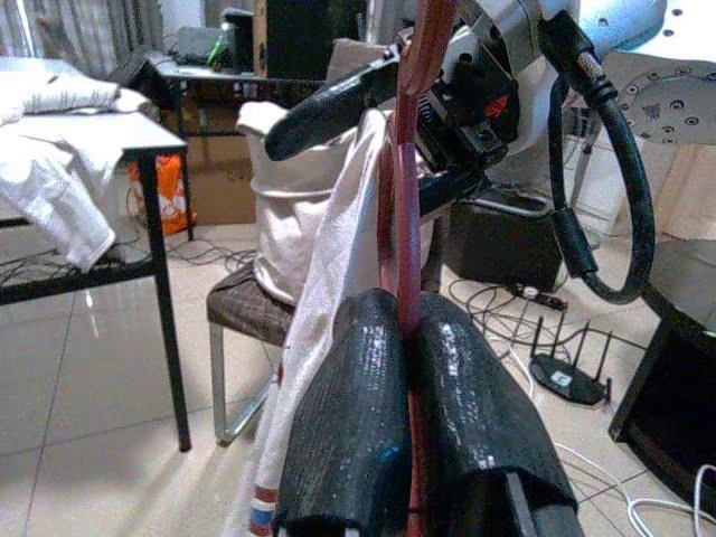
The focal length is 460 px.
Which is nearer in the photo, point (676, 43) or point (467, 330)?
point (467, 330)

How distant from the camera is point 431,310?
0.08m

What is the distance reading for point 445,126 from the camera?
0.20 metres

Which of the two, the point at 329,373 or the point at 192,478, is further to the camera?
the point at 192,478

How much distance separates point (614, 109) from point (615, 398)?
4.409 ft

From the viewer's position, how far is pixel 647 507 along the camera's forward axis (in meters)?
0.99

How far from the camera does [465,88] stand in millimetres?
191

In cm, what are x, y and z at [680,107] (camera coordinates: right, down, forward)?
(15.6, -7.9, 22.4)

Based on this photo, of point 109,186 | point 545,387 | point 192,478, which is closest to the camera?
point 109,186

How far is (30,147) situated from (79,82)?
0.31 m

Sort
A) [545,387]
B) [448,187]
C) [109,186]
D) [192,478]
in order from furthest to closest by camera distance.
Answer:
[545,387] → [192,478] → [109,186] → [448,187]

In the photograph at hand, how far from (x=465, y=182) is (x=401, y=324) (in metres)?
0.13

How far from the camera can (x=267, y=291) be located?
84.8 cm

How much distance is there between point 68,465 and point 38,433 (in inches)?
4.71

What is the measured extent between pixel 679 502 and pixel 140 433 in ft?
3.93

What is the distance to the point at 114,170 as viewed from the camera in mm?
660

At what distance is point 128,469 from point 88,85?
76.3 centimetres

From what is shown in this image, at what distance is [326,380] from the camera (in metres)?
0.07

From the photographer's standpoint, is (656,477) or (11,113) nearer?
(11,113)

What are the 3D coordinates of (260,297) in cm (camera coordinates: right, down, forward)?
(-19.7, 5.6, 85.4)

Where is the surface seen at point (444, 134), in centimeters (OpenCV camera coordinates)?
(3.4, -5.7, 19.5)

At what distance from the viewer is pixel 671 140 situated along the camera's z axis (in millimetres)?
243

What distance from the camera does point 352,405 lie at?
62 mm
